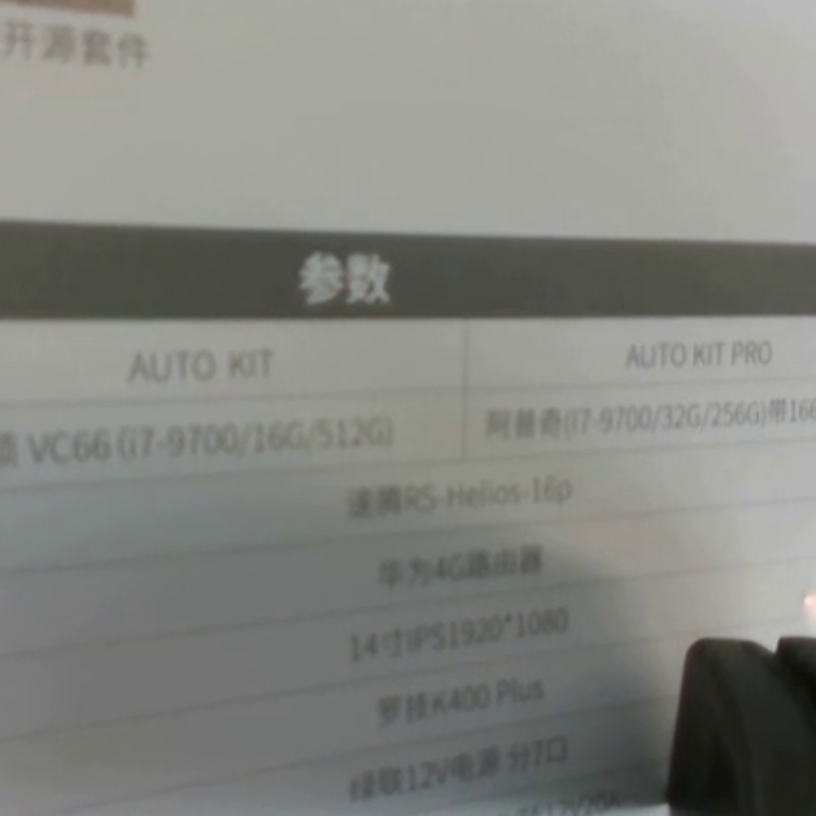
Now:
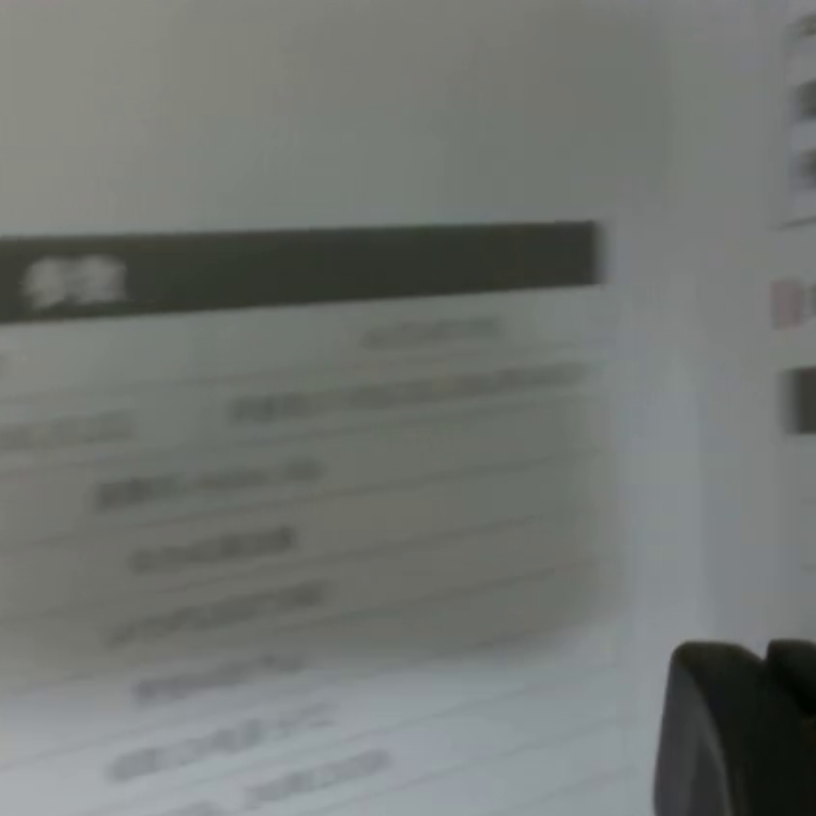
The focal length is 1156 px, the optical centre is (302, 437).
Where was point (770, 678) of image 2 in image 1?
on the gripper
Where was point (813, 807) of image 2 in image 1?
on the gripper
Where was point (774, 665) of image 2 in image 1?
on the gripper
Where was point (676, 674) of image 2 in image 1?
on the gripper
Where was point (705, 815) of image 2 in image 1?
on the gripper
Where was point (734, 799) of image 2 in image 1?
on the gripper
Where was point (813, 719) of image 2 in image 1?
on the gripper
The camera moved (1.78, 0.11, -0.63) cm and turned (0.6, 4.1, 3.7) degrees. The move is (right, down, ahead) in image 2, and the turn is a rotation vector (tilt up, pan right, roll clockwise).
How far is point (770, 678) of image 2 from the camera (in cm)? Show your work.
Match in image 1: it moves with the camera, so can't triangulate
Estimated depth ≈ 10.1 cm
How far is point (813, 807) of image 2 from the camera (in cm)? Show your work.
Match in image 1: it moves with the camera, so can't triangulate
Estimated depth ≈ 8.1 cm
